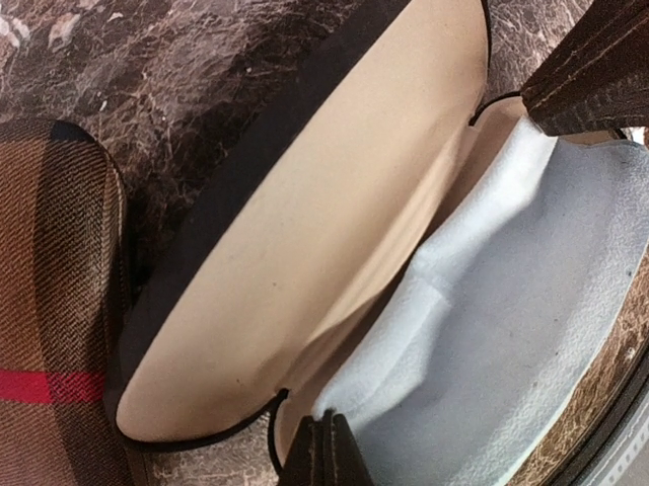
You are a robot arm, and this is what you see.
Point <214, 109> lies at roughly 10.2 cm from the camera.
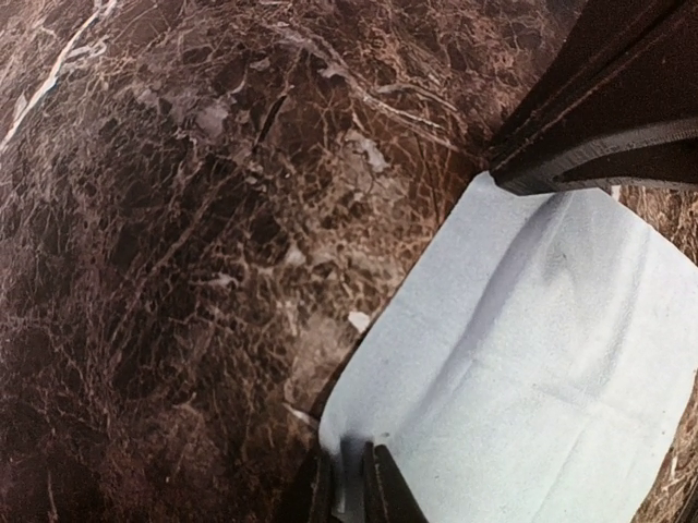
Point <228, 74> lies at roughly 10.9 cm from the camera.
